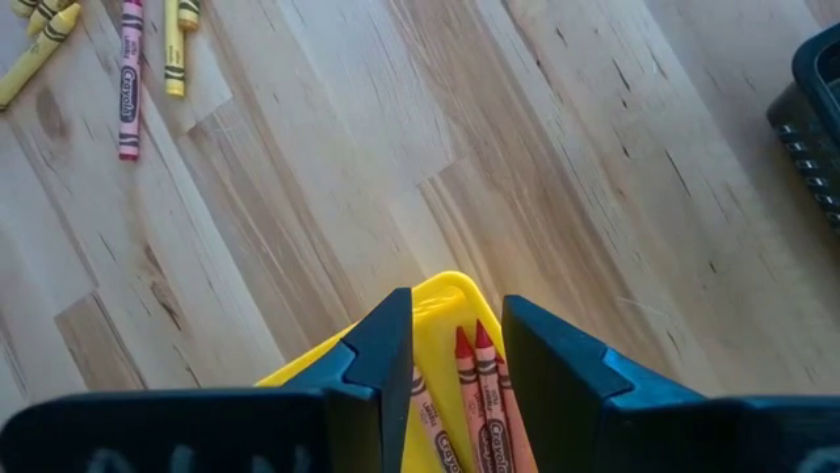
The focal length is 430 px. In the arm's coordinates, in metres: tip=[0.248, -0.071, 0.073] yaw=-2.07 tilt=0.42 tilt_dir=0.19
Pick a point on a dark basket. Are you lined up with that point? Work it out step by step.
Dark basket: at (820, 111)
Going straight down, the gripper lands at: (502, 271)
Offset right in the image: about 0.089 m
Offset up in the image: about 0.053 m
Image right, in the arm's axes = (cos(yaw), sin(yaw)) = (cos(-2.07), sin(-2.07)) = (-0.479, -0.878)
Image up, in the arm's axes = (-sin(yaw), cos(yaw)) = (0.878, -0.479)
Move = offset right * image right + offset up * image up = 0.089 * (-0.479, -0.878) + 0.053 * (0.878, -0.479) = (0.004, -0.104) m
Target = tip + move = (0.248, -0.071) + (0.004, -0.104) = (0.252, -0.175) m
Distance to move = sqrt(0.004^2 + (-0.104)^2) = 0.104 m
Lined up (within 0.02 m)? 0.104 >= 0.02, so no
